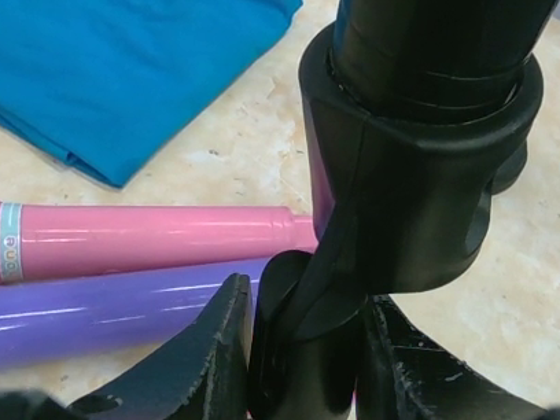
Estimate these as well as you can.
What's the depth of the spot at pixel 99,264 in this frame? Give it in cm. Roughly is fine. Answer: Approx. 28 cm.
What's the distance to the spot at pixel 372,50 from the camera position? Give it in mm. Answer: Approx. 89 mm.
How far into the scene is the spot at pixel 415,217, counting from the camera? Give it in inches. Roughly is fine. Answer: Approx. 4 in.
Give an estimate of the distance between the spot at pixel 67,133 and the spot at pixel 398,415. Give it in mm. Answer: Approx. 316 mm.
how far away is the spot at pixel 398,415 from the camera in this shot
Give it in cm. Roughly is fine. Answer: Approx. 7 cm.
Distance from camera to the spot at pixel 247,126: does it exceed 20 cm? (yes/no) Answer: Yes.
